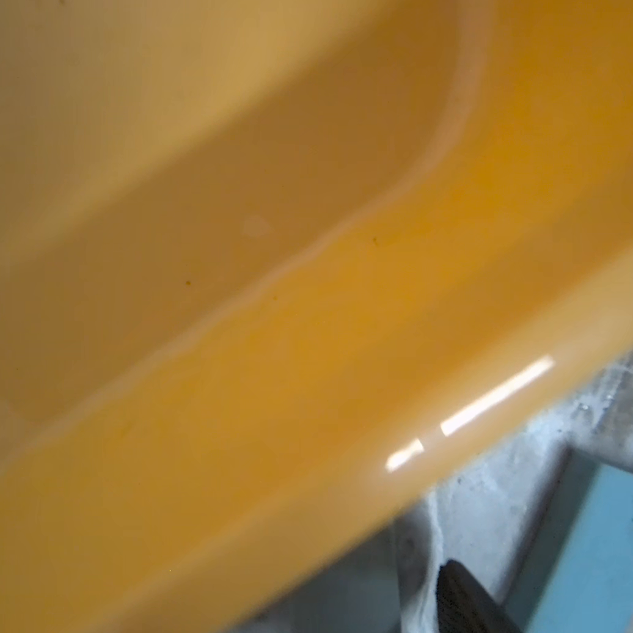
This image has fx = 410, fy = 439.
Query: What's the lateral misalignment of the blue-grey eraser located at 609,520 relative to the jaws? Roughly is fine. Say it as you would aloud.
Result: Seven centimetres right
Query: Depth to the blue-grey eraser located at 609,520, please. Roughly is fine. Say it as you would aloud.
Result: Nine centimetres
